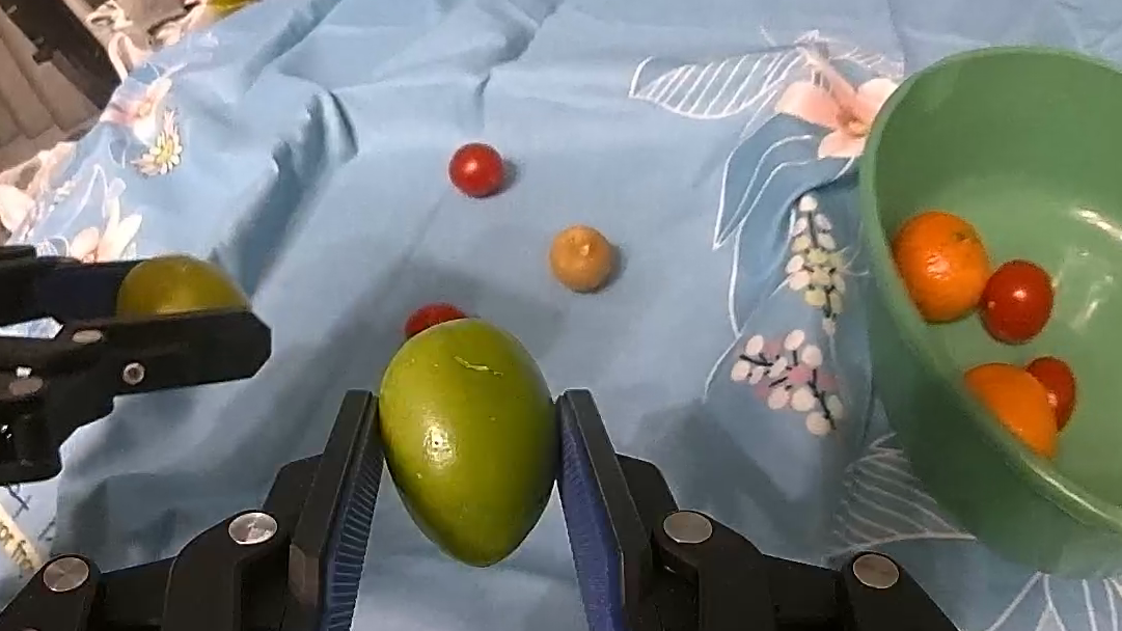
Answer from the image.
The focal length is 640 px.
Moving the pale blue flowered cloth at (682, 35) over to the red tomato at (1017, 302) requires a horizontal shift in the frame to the right.
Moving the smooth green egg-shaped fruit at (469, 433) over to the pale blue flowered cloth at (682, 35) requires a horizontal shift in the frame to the right.
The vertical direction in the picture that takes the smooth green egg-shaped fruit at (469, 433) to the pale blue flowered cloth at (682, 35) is up.
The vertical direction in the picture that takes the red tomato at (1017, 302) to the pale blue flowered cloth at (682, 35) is up.
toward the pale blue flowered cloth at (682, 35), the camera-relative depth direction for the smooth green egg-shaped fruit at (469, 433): farther
